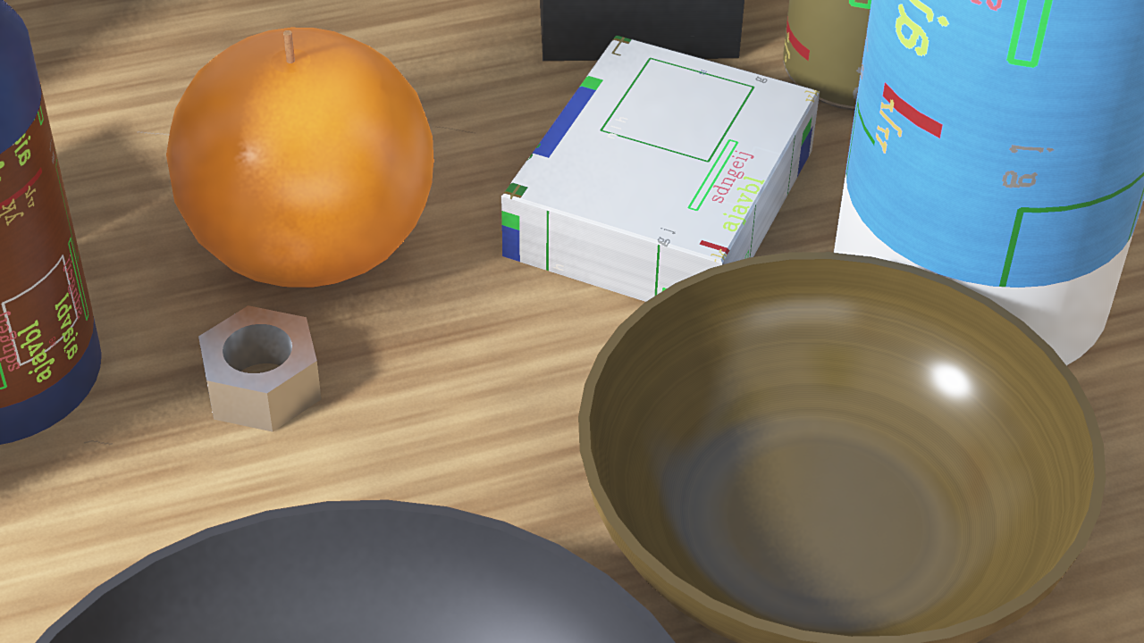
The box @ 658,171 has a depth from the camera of 60.7 centimetres.
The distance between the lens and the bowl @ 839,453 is 55.5 centimetres.
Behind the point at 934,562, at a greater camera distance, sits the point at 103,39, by 16.8 centimetres.
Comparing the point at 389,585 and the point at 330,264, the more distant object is the point at 330,264.
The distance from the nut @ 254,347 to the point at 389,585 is 11.3 centimetres.
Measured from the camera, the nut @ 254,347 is 57.7 centimetres away.
